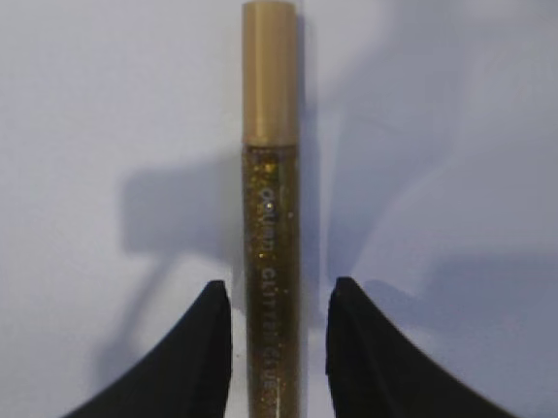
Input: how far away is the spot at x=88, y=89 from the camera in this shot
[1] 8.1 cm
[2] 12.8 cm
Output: [2]
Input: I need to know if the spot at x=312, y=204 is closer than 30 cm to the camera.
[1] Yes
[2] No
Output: [1]
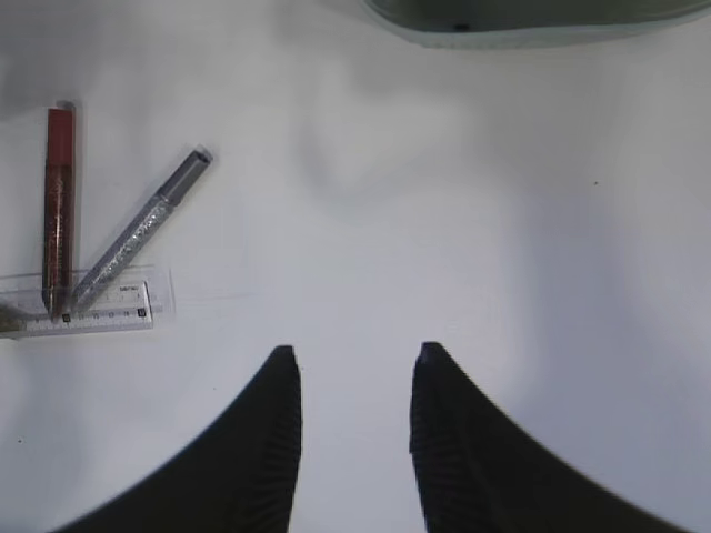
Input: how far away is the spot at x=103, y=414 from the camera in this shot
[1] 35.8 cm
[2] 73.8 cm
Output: [1]
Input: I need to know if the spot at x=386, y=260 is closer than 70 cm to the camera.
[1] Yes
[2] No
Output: [1]
